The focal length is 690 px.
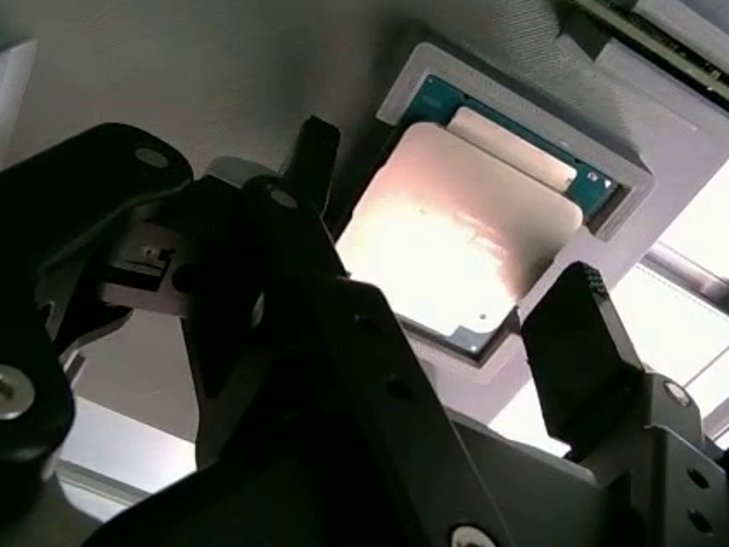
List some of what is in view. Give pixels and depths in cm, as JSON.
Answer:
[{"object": "cpu", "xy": [472, 213], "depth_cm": 14.1}]

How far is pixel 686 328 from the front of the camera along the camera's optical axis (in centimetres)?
18.2

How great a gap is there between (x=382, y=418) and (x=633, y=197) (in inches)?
3.58

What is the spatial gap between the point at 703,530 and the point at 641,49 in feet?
0.254

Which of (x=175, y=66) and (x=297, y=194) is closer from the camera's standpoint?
(x=297, y=194)

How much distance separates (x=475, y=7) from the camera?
0.437ft

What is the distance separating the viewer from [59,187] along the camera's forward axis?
9.3cm

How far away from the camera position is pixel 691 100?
11.8 centimetres

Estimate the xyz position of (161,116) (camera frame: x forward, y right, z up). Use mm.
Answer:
(149, -44, 34)

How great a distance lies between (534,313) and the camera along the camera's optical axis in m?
0.154

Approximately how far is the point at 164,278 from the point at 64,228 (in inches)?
0.99

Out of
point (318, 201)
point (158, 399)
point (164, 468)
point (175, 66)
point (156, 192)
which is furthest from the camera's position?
point (164, 468)

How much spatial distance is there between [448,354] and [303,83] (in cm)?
7.1

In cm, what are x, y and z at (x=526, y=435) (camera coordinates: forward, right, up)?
(20.5, 4.9, -4.9)

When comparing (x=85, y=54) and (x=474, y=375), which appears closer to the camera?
(x=85, y=54)

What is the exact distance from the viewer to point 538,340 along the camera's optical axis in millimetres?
149

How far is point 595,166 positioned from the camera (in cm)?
13.8

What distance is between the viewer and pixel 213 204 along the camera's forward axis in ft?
0.372
